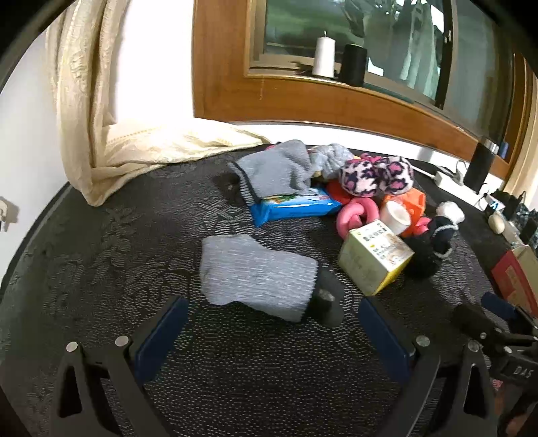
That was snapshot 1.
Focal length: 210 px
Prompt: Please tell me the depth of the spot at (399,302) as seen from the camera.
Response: About 6.6 inches.

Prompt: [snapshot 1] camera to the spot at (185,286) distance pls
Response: About 6.8 inches.

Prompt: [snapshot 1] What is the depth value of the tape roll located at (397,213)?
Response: About 7.9 inches.

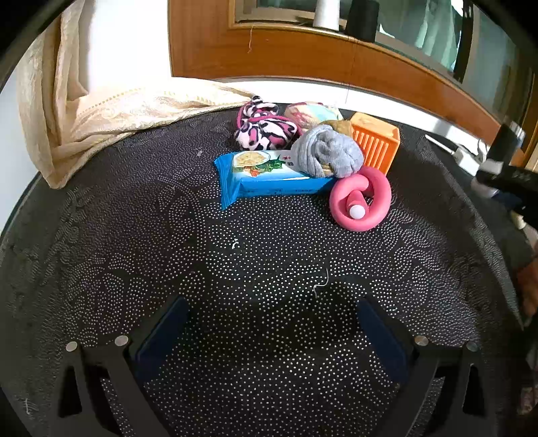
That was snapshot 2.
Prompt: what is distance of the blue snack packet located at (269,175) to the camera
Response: About 6.0 inches.

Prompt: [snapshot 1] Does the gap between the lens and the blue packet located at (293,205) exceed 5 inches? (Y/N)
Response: Y.

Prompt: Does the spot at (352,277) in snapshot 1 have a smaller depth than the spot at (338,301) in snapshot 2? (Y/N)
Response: N.

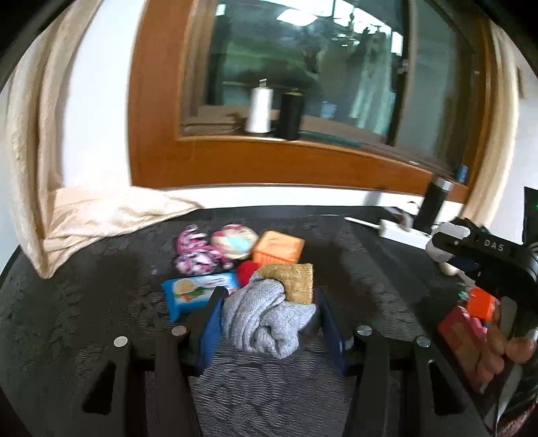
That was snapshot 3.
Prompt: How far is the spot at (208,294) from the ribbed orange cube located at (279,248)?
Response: About 4.5 inches.

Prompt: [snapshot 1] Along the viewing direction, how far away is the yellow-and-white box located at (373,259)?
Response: About 6.0 inches.

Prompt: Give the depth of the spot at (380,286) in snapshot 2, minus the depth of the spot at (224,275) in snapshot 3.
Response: -5.6 inches.

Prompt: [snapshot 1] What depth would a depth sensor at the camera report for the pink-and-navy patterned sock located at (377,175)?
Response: About 7.8 inches.

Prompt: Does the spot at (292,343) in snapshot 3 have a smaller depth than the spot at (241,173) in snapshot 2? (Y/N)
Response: Y.

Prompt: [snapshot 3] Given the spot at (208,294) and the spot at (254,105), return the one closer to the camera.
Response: The spot at (208,294).

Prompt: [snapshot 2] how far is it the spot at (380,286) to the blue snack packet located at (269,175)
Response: About 4.4 inches.

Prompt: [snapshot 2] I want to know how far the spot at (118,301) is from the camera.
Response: About 4.2 inches.

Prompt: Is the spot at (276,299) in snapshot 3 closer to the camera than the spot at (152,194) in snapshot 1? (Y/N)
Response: Y.

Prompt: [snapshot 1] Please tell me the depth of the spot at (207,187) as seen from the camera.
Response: About 11.3 inches.

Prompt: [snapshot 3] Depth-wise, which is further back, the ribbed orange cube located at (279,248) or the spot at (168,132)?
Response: The spot at (168,132).

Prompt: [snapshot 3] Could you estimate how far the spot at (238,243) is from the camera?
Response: About 11.0 inches.

